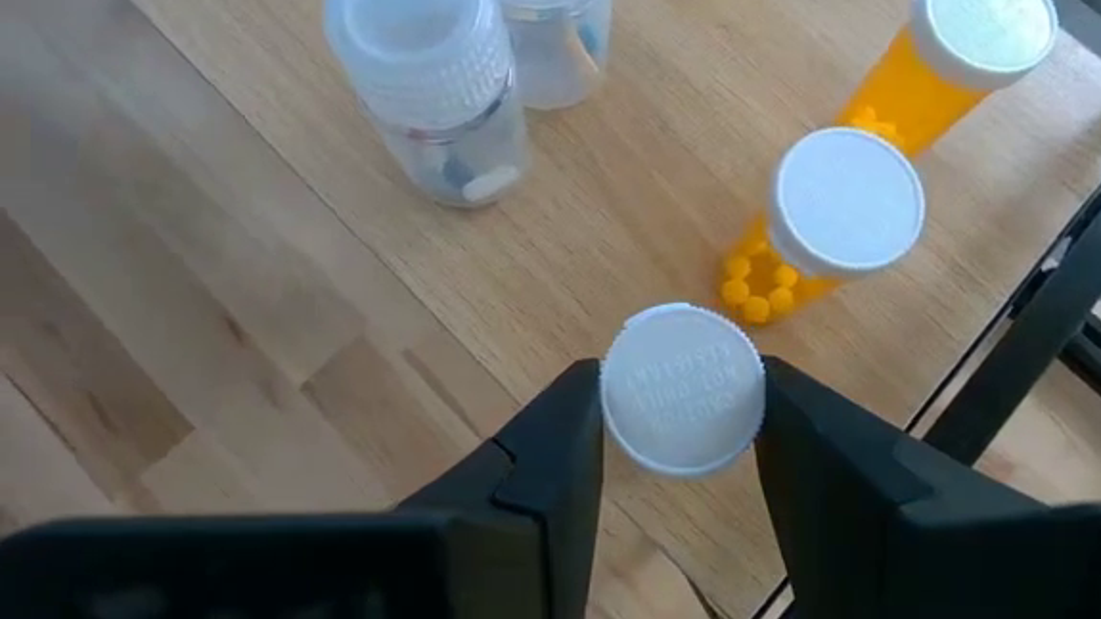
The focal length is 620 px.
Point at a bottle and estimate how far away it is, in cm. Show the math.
Location: (839, 227)
Opposite edges: (781, 160), (840, 283)
Apparent span = sqrt((840 - 781)^2 + (283 - 160)^2) = 136 px
Actual span ≈ 2.4 cm
Distance from the camera = focal length * actual span / apparent span = 620 * 2.4 / 136 = 10.9 cm
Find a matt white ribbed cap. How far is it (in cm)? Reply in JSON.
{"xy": [985, 20], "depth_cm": 11.5}
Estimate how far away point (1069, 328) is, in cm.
14.6
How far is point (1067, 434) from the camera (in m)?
0.308
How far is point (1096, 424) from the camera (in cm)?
31.0
